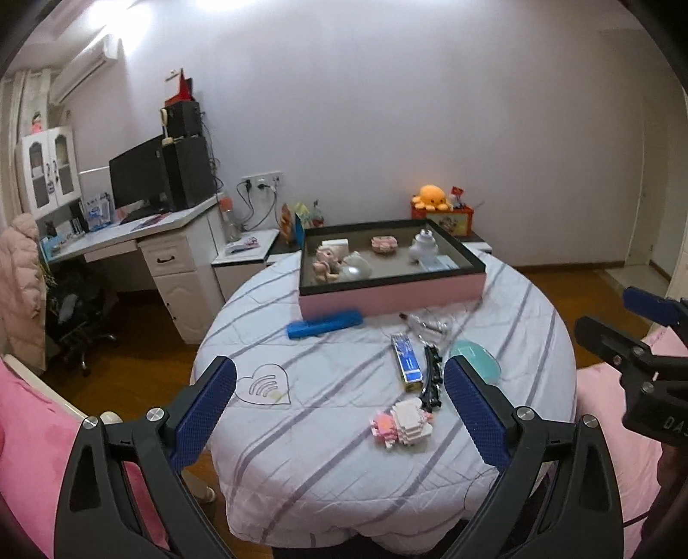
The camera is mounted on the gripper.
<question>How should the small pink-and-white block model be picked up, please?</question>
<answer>Gently, with a light grip, so the blocks stay together.</answer>
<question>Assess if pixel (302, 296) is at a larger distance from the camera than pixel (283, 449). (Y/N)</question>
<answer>Y</answer>
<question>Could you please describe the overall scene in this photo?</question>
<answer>A round table with a striped white cover stands in a room with a wooden floor, holding a shallow box and several small items. Behind it on the left is a white desk with a monitor and speakers, and pink-covered seating or bedding is visible on both sides. Dark gripper parts appear at the edges of the view.</answer>
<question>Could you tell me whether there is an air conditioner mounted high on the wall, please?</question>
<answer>Yes, at the upper left.</answer>
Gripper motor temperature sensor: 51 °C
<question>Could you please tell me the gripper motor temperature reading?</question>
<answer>51 °C</answer>
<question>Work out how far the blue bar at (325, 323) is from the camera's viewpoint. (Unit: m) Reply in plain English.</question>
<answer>0.299 m, roughly.</answer>
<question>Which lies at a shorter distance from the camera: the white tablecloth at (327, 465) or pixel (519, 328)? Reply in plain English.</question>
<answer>The white tablecloth at (327, 465), I think.</answer>
